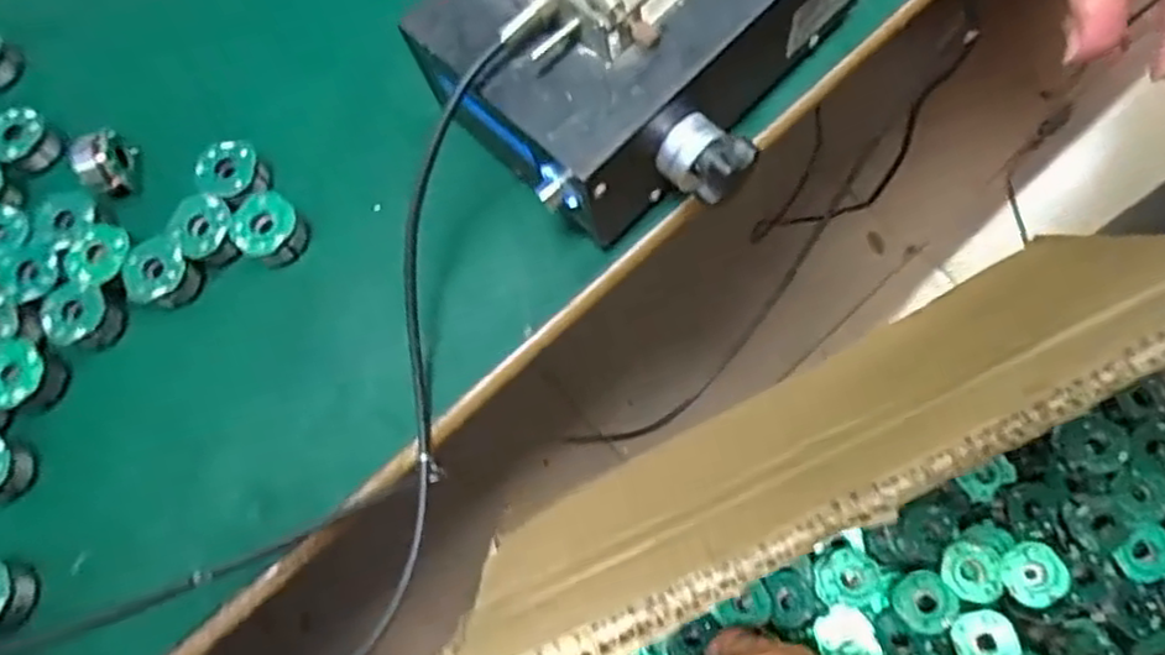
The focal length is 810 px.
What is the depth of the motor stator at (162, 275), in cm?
39.7
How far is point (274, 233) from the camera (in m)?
0.388
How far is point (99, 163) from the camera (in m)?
0.405
